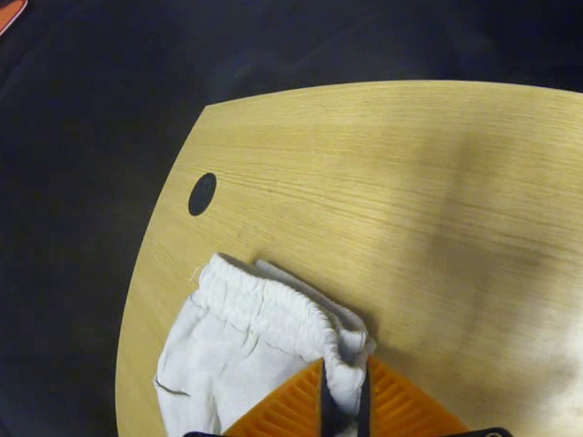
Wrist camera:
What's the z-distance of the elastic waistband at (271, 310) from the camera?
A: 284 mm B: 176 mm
B
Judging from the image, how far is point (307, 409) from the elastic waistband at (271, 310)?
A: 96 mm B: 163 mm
A
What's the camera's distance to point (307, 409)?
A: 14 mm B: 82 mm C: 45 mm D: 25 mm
B
